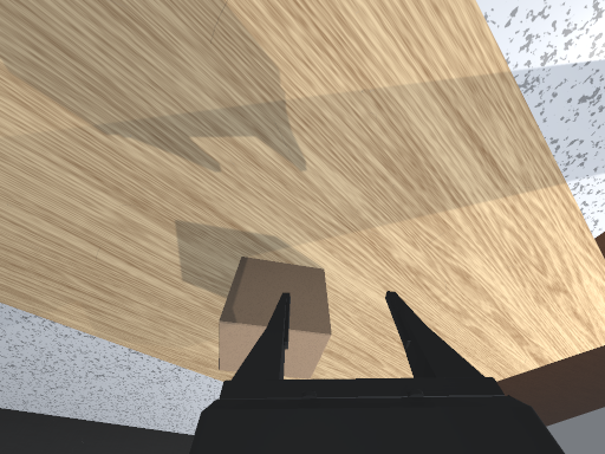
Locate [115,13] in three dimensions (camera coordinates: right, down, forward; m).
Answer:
(-0.094, -0.107, 0.113)

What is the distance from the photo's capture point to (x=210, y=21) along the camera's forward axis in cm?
11.4

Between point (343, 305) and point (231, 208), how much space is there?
0.497ft

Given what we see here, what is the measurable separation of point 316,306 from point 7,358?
17.31 inches

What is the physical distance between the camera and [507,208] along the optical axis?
17.3 centimetres

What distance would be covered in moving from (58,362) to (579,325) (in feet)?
2.138

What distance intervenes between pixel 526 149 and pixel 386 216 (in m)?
0.097

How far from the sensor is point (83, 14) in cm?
11.3

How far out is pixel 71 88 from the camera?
0.427ft

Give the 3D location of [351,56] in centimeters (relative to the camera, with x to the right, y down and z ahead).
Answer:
(2.7, -9.3, 12.2)

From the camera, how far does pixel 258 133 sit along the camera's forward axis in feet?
0.470

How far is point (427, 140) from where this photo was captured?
0.477 feet

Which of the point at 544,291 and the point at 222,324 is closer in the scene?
the point at 222,324

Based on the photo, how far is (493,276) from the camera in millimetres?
212

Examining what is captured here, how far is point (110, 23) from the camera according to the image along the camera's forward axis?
0.376 feet

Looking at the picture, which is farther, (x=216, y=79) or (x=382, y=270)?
(x=382, y=270)

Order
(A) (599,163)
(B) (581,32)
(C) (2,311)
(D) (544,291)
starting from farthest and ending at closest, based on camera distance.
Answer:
(C) (2,311) > (D) (544,291) > (A) (599,163) > (B) (581,32)
